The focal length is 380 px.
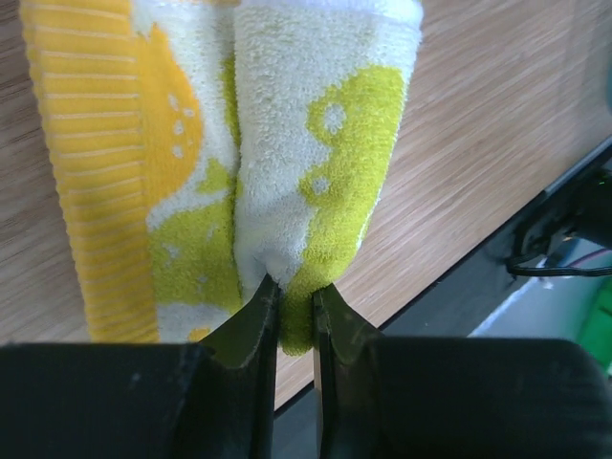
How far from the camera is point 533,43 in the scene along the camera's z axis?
0.213 m

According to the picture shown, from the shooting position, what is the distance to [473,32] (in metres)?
0.181

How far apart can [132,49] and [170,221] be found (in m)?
0.052

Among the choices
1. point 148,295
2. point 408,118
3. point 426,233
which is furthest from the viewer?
point 426,233

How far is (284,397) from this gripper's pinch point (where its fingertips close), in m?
0.114

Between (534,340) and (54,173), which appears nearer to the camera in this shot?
(534,340)

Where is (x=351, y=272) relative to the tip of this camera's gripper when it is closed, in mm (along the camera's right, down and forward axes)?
(28, 4, 61)

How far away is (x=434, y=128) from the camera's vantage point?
0.643ft

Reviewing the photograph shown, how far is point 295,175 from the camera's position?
122 mm

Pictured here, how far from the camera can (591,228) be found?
33.0 centimetres

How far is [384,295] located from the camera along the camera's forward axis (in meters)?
0.243

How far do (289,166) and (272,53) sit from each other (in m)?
0.034

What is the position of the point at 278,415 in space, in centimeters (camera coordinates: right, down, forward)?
(-1.8, 11.5, 23.3)

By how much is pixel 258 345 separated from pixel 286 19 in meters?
0.090

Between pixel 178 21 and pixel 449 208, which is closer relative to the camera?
pixel 178 21

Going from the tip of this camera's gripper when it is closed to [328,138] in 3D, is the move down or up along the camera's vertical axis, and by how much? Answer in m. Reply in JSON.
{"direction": "up", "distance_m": 0.048}

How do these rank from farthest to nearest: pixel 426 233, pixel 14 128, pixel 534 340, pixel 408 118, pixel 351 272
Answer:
pixel 426 233, pixel 351 272, pixel 408 118, pixel 14 128, pixel 534 340

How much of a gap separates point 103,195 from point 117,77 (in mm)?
33

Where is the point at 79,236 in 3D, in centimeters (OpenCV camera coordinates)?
(-6.5, 0.1, 10.7)

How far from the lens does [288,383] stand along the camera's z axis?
0.224 meters

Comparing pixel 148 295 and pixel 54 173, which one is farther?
pixel 148 295

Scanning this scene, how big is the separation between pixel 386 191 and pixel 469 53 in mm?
80

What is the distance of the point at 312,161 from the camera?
0.394 ft

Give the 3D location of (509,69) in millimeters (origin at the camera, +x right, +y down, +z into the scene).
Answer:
(115, -92, 211)

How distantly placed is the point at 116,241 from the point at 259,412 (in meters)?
0.075

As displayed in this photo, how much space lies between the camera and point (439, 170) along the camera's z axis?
215 mm

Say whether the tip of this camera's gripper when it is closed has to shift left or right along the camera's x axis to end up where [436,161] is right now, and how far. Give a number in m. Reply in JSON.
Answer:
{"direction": "right", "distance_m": 0.076}
